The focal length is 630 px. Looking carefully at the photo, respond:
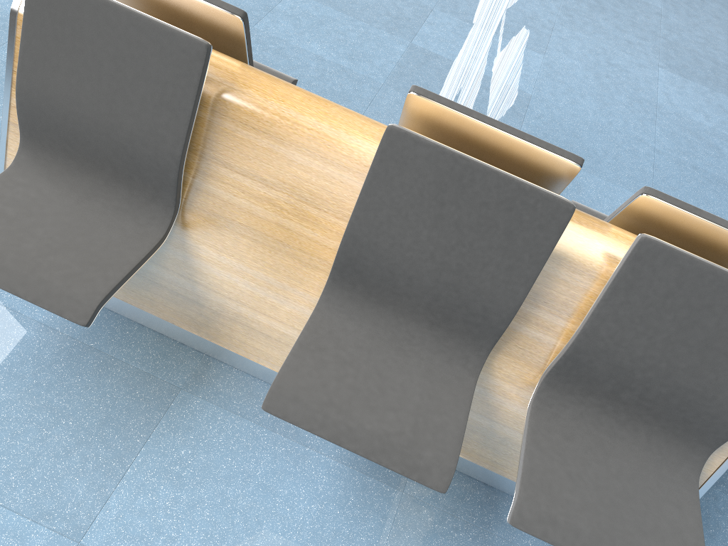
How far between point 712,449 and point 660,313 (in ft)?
1.51

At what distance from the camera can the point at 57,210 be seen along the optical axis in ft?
5.70

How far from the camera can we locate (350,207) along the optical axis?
1.68 meters

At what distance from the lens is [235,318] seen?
1.93 m

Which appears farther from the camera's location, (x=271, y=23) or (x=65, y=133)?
(x=271, y=23)

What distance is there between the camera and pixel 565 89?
3646 mm

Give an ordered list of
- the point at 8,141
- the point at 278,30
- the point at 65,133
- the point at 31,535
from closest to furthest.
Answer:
the point at 31,535 → the point at 65,133 → the point at 8,141 → the point at 278,30

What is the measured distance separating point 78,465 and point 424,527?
0.98 meters

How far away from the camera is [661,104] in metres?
3.82

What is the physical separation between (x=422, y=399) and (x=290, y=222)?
0.60 meters

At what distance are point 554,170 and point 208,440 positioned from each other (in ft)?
4.05

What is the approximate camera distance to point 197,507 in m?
1.71

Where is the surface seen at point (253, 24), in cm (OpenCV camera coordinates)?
(-57, -129, 327)

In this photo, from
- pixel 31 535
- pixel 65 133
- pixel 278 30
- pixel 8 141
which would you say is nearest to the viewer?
pixel 31 535

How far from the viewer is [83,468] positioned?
67.1 inches

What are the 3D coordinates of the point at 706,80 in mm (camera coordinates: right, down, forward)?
(2274, -1278, 4188)

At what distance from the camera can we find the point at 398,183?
1.55m

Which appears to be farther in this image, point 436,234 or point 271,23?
point 271,23

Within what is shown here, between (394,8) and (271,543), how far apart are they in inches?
123

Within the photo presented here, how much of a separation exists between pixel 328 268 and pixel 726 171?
2.80 m

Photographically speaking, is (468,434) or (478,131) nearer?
(478,131)

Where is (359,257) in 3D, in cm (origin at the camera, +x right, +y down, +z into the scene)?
(-1, -4, 167)

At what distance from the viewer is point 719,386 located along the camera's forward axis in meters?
1.58
